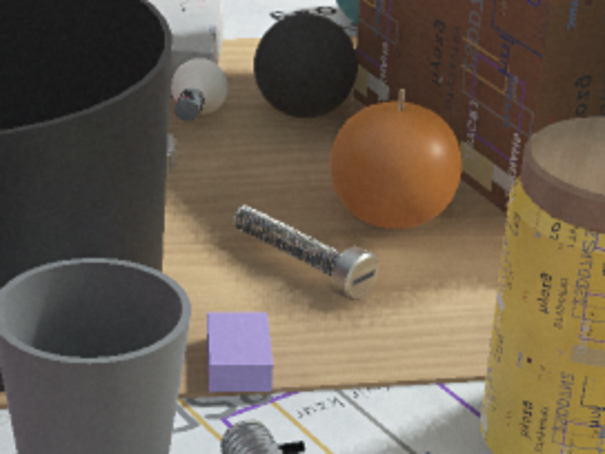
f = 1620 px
So how far away from us is the ball located at x=305, y=65 in this picture? The ball located at x=305, y=65 sits 85.2 cm from the camera.
Which has the larger depth value, the jar located at x=599, y=303 or the spot at pixel x=256, y=14? From the camera's viewpoint, the farther of the jar located at x=599, y=303 and the spot at pixel x=256, y=14 is the spot at pixel x=256, y=14.
the spot at pixel x=81, y=277 or the spot at pixel x=270, y=72 nearer to camera Measured from the camera, the closer of the spot at pixel x=81, y=277 and the spot at pixel x=270, y=72 is the spot at pixel x=81, y=277.
